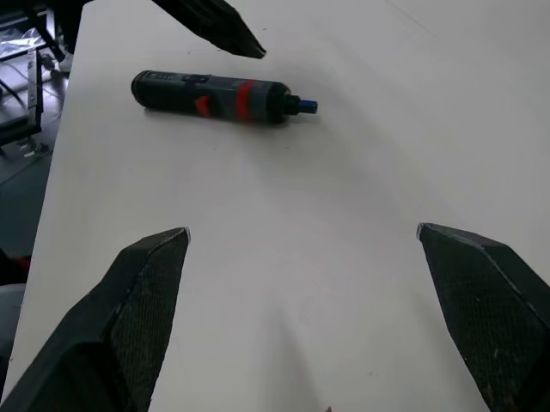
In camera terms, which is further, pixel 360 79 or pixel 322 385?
pixel 360 79

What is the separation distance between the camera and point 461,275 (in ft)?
0.260

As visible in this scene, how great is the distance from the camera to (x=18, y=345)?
19.0cm

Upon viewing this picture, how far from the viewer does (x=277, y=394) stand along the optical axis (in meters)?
0.155

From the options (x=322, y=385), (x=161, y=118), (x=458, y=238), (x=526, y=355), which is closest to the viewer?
(x=526, y=355)

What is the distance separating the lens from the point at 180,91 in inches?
11.32

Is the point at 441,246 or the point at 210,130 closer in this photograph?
the point at 441,246

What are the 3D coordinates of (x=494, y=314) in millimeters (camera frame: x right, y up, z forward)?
(45, -22, 67)

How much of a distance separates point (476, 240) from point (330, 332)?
4.17 inches

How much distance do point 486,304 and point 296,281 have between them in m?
0.123

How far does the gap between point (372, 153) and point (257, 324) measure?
0.464 ft

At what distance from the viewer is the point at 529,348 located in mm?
58

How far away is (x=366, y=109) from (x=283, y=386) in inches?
8.22

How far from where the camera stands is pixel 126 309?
0.060 metres

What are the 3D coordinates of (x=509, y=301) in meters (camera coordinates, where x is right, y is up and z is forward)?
(0.045, -0.018, 0.063)

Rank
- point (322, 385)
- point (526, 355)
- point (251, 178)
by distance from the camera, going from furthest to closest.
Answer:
point (251, 178) → point (322, 385) → point (526, 355)

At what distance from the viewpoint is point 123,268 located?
0.226 ft

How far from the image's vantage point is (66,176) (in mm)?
282

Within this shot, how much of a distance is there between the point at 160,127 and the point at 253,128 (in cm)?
9.1

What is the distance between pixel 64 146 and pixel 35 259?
0.127m

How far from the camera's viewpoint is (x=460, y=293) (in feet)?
0.262

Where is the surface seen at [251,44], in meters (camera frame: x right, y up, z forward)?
(-0.015, 0.107, 0.218)

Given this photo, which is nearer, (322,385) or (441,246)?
(441,246)
